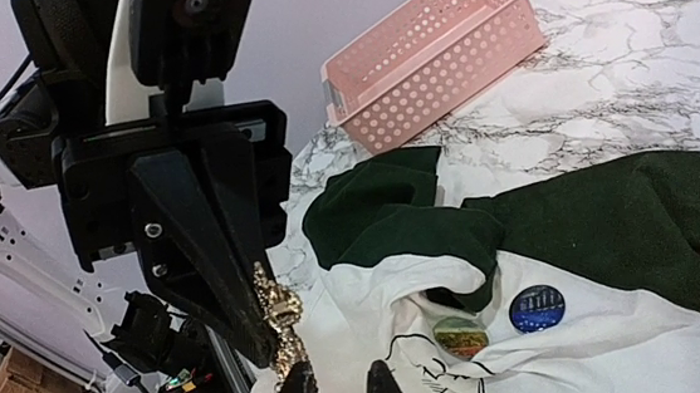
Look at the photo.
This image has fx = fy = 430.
Operator: Will the fingertips stop short of the pink basket near (x=414, y=89) if the gripper is pushed forward 30 inches?
Robot: No.
Operator: Is the smaller badge near (x=459, y=335) over to the right of my hand?
Robot: Yes.
Operator: From the blue round badge near (x=539, y=306), is the gripper toward the left or right edge of the image?
Robot: Left.
Operator: Compared with the blue round badge near (x=539, y=306), which side is the pink basket near (x=414, y=89) on in the image, left or right?
Robot: Left.
Operator: Which way does the pink basket near (x=414, y=89) have to go in the picture to reach the blue round badge near (x=539, y=306)? Up or down?
Robot: Down.
Operator: Determine whether a 4 inches forward translation of the gripper moves the fingertips beyond the point level with the blue round badge near (x=539, y=306).
Robot: No.
Operator: Is the smaller badge near (x=459, y=335) at a larger or smaller distance from the camera than the pink basket near (x=414, y=89)? Say farther or closer.
Robot: Closer.
